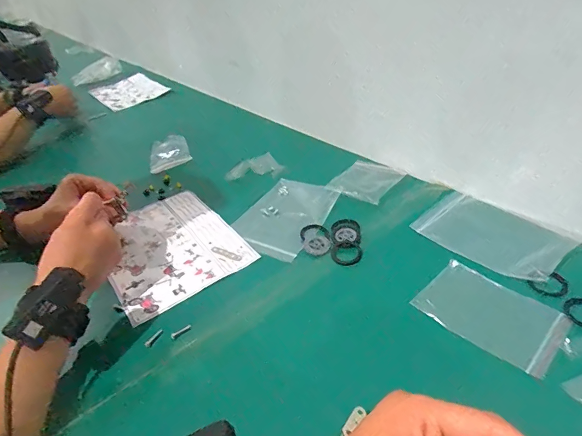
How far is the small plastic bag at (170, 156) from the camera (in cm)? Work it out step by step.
Edge pixels: (149, 164), (189, 148)
Real size ~ 8.3 cm
Apparent size = sqrt((189 - 149)**2 + (164 - 148)**2) = 43 px
Focal length ~ 400 px
Distance from the camera = focal length * real size / apparent size = 400 * 8.3 / 43 = 77.2 cm
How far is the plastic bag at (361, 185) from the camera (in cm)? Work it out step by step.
Edge pixels: (326, 186), (405, 174)
Real size ~ 12.5 cm
Apparent size = sqrt((405 - 326)**2 + (186 - 174)**2) = 80 px
Distance from the camera = focal length * real size / apparent size = 400 * 12.5 / 80 = 62.5 cm
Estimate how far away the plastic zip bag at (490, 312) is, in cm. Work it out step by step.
Edge pixels: (427, 283), (557, 352)
Real size ~ 14.9 cm
Apparent size = sqrt((557 - 427)**2 + (352 - 283)**2) = 147 px
Distance from the camera = focal length * real size / apparent size = 400 * 14.9 / 147 = 40.5 cm
